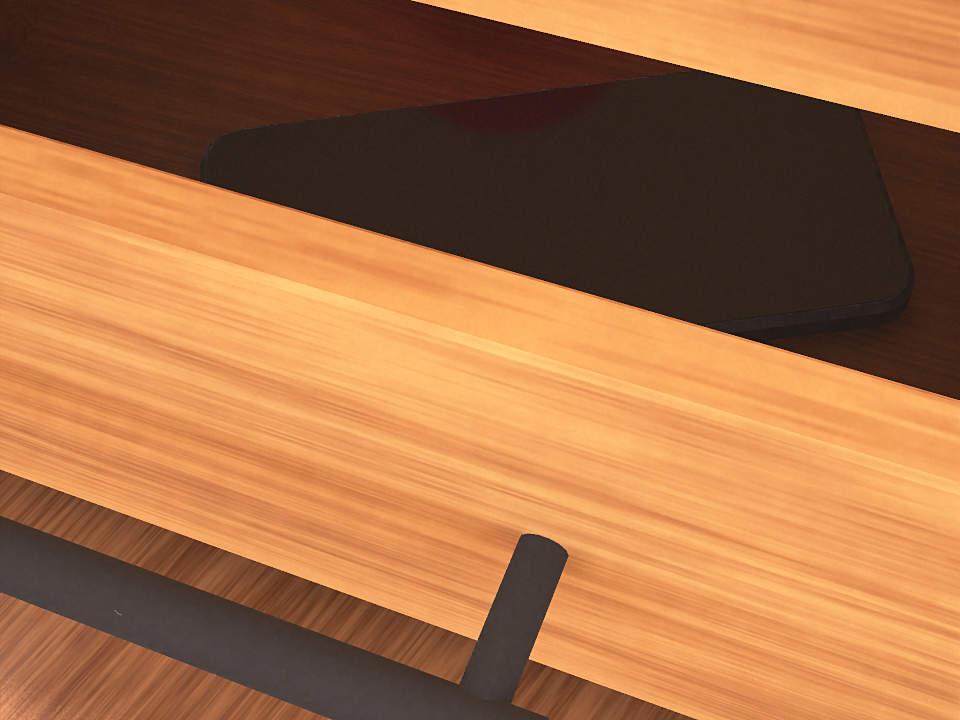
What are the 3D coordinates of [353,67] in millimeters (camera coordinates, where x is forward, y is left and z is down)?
(338, 31, -71)

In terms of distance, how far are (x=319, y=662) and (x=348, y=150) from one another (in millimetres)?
146

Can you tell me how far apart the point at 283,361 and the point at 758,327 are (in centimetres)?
12.4

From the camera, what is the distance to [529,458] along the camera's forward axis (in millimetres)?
188

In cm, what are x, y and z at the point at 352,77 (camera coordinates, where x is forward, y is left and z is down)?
(33.7, 3.1, -6.8)

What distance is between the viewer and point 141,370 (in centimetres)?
21.4

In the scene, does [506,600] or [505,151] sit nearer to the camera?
[506,600]

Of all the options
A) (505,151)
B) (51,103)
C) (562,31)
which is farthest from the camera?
(51,103)

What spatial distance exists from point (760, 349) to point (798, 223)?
0.14 m

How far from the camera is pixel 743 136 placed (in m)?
0.31

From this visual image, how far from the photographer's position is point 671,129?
0.31m

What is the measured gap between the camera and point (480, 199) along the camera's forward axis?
304 millimetres

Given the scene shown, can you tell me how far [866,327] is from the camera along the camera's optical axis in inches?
11.36

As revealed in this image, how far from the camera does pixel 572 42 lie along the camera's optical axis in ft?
1.11

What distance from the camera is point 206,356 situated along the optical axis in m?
0.20

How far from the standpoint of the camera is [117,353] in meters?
0.21

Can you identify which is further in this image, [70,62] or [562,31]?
[70,62]

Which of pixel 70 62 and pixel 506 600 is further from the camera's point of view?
pixel 70 62

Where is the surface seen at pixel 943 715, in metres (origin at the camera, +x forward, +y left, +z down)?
(0.207, -0.069, 0.053)

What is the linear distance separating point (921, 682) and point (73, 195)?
136 millimetres

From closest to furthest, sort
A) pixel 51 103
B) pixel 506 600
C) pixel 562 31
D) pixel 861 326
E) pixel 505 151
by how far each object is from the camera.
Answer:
pixel 562 31 < pixel 506 600 < pixel 861 326 < pixel 505 151 < pixel 51 103

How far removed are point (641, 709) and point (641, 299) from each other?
0.269 feet
